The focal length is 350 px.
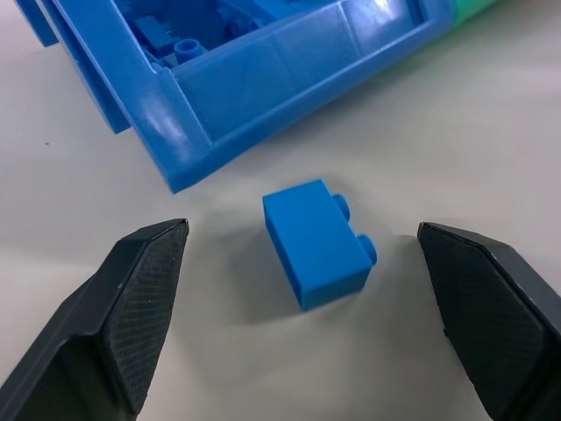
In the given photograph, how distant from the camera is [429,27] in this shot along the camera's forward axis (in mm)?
111

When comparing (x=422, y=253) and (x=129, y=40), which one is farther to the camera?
(x=422, y=253)

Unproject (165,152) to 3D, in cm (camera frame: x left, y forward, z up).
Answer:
(2.8, 8.5, 1.5)

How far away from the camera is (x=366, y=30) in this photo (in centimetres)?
10.2

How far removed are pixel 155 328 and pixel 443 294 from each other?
0.071 metres

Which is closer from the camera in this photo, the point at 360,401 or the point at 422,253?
the point at 360,401

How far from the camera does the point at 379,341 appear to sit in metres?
0.089

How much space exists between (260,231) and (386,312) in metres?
0.044

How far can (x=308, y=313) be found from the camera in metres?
0.096

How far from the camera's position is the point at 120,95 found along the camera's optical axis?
8.2cm

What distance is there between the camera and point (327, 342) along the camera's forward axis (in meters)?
0.091

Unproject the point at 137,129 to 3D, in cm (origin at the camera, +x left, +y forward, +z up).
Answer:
(3.5, 8.3, 2.0)

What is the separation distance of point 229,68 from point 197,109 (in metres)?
0.013

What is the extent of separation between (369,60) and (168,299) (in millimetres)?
88

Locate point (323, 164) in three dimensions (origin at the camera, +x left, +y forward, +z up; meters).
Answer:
(-0.016, 0.123, 0.017)

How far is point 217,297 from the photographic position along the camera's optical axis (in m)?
0.101

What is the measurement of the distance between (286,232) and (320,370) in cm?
3.6

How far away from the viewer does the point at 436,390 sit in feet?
0.264

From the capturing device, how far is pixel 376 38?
0.103m
